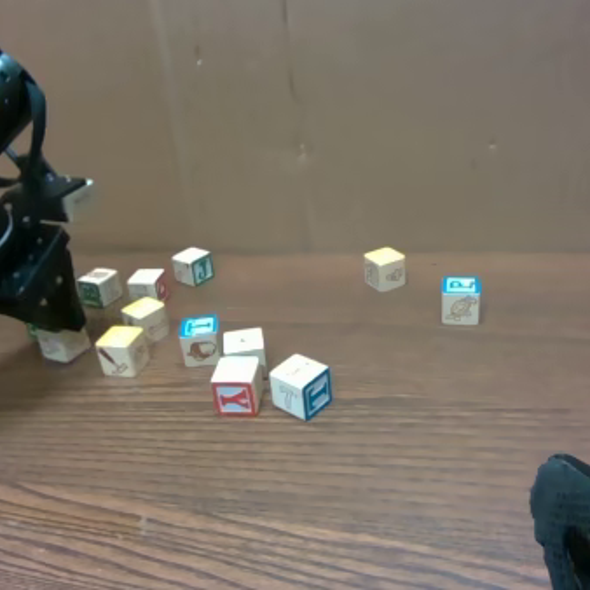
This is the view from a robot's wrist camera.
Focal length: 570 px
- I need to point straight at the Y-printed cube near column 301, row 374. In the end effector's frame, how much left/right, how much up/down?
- 2.4 centimetres right, 15.2 centimetres down
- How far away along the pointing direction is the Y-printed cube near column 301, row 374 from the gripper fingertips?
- 25.2 centimetres
